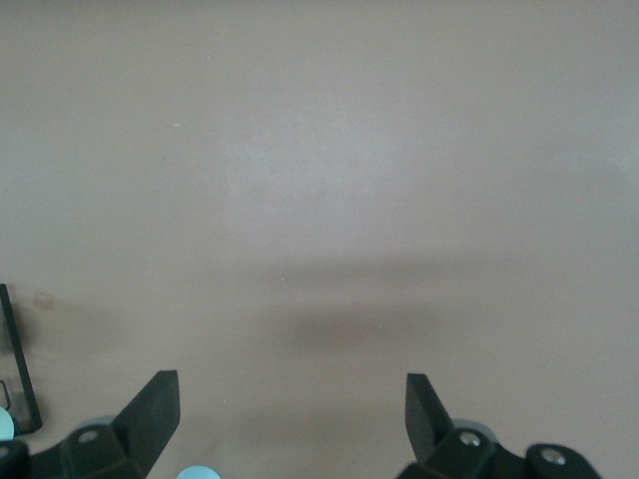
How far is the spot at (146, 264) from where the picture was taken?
I'd say 21.9 in.
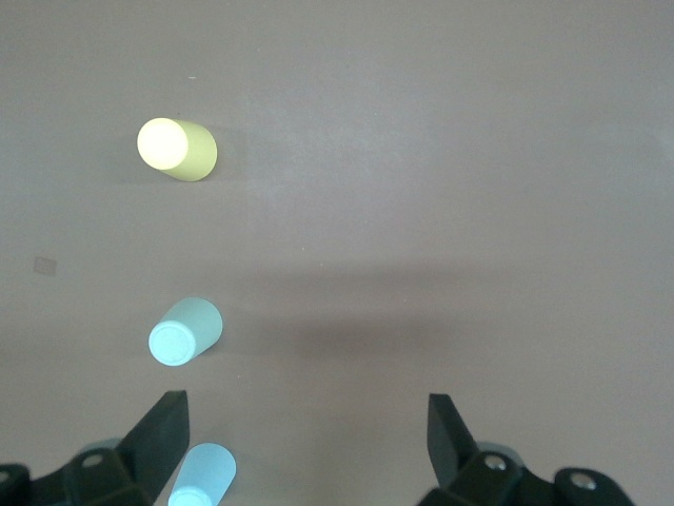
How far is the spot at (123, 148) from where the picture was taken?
I'd say 21.0 in.
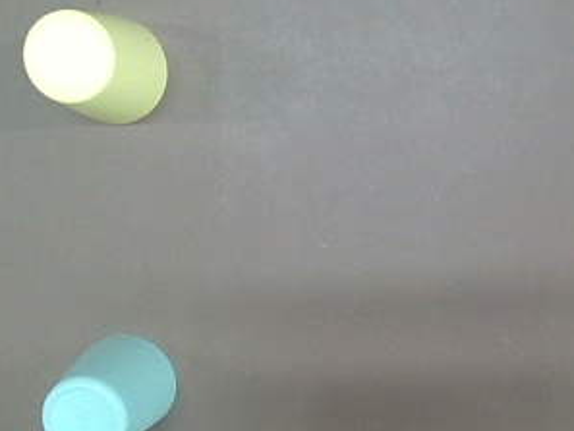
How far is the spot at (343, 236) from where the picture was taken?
I'd say 21.8 in.
